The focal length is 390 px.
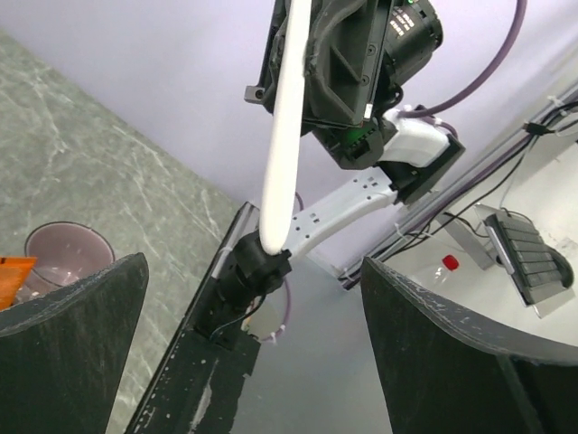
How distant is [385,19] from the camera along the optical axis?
241 mm

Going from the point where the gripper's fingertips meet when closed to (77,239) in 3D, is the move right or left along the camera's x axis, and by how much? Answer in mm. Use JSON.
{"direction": "left", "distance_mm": 227}

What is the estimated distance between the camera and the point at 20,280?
0.300 meters

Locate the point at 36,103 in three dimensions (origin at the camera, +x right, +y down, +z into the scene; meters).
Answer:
(-0.455, -0.204, 0.674)

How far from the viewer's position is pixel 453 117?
76.9 cm

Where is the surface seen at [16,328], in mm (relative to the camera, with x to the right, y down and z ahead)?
(-54, 22, 74)

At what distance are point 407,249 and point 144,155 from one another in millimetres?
588

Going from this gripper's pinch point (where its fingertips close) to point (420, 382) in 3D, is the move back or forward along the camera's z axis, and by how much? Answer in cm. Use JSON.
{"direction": "back", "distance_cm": 5.6}

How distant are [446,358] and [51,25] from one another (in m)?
0.927

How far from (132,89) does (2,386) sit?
0.829 metres

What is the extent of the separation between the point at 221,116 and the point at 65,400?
75.5 cm

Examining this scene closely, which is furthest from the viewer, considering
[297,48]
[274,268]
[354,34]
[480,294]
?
[480,294]

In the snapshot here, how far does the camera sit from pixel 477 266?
2.773ft

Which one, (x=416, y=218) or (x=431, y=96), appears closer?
(x=431, y=96)

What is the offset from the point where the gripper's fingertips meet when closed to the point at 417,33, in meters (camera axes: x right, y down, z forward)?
(0.111, -0.157, 0.150)

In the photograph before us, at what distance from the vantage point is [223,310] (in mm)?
611

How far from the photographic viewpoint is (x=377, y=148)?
14.77 inches

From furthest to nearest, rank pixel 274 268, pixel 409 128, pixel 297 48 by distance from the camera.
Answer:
1. pixel 274 268
2. pixel 409 128
3. pixel 297 48

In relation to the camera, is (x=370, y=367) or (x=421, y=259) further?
(x=421, y=259)

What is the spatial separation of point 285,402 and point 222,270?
239mm

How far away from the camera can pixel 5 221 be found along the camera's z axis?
491 mm

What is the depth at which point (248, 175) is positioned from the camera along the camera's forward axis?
857 mm

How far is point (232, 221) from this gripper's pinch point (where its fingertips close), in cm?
69.3

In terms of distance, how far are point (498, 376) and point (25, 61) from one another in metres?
0.924

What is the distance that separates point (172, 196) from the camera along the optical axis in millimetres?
744

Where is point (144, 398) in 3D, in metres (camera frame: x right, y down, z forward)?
(-0.177, 0.222, 0.466)

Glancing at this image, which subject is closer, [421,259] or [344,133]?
[344,133]
